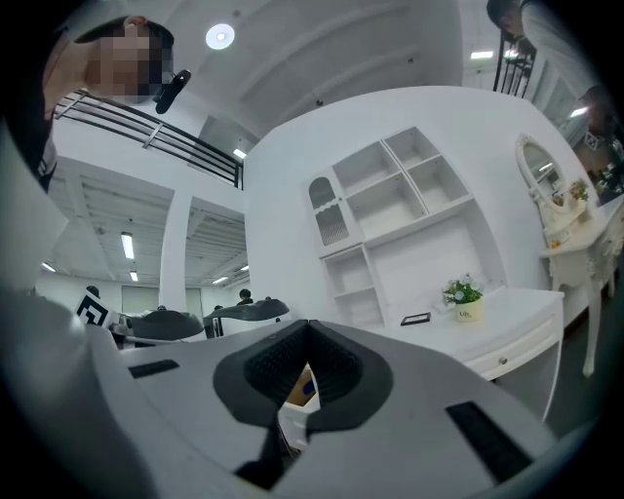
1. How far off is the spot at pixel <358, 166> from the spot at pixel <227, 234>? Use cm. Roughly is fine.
289 cm
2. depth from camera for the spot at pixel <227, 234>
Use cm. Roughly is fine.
292 cm
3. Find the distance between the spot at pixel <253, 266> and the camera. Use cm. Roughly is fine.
176 cm
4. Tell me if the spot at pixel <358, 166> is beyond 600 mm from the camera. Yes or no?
Yes
